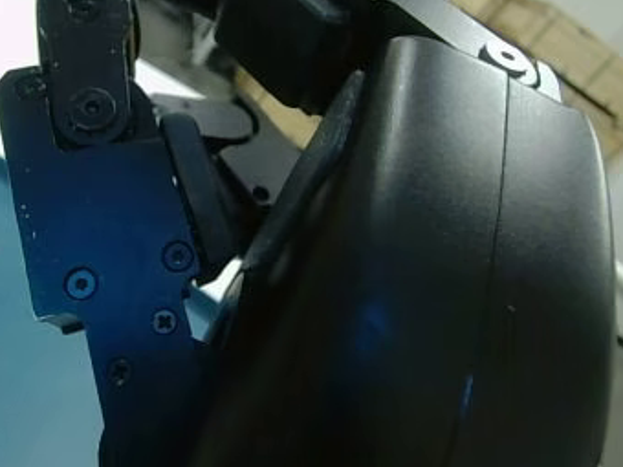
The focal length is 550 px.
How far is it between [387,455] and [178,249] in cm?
3.7

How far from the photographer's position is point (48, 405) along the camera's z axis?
0.718ft

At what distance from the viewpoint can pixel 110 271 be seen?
7.4 centimetres

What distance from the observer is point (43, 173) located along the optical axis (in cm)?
7.3

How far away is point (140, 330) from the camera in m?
0.07

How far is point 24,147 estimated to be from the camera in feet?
0.24

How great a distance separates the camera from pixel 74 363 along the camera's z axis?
0.789 feet

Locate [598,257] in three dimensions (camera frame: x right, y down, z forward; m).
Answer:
(0.033, 0.002, 0.072)

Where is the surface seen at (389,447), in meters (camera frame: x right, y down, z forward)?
(0.007, 0.021, 0.058)

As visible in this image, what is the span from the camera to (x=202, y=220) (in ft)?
0.26

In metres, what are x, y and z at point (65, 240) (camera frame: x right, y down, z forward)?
(-0.034, 0.001, 0.073)

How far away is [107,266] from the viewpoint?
74 millimetres

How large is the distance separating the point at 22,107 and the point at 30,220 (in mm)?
17

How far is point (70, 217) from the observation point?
73mm
